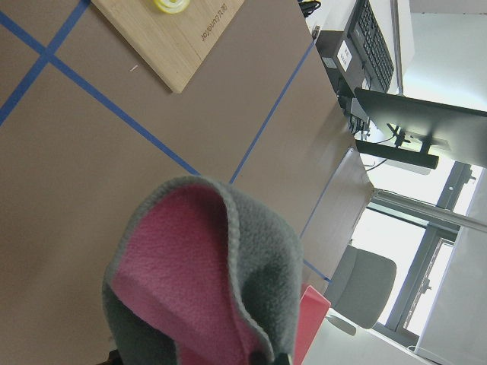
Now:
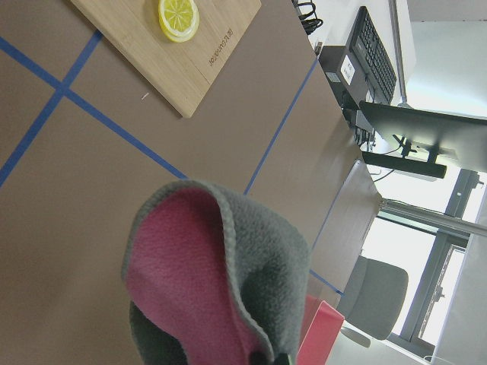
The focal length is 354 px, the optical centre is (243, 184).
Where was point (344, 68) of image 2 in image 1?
[341, 54]
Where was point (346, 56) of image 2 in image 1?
[343, 42]
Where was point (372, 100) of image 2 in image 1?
[368, 88]
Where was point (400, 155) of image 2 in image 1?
[393, 145]
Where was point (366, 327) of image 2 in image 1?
[352, 315]
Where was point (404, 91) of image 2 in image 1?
[401, 82]
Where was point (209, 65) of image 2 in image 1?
[201, 40]
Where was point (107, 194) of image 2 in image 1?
[92, 167]
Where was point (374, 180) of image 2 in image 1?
[366, 169]
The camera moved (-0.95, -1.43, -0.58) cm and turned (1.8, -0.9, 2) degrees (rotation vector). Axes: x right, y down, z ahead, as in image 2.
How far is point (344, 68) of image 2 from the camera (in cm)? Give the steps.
In image 1: (341, 54)
Lens distortion: small
Without the rotation = (341, 54) rotated by (-1.8, 0.9, -2) degrees = (342, 63)
Shift in y = 63 - 68 = -5 px, too small to triangulate
Depth by eye ≈ 97.7 cm
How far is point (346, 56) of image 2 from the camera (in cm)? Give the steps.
In image 1: (343, 42)
Lens distortion: small
Without the rotation = (343, 42) rotated by (-1.8, 0.9, -2) degrees = (343, 51)
Shift in y = 51 - 56 = -5 px, too small to triangulate
Depth by eye ≈ 96.8 cm
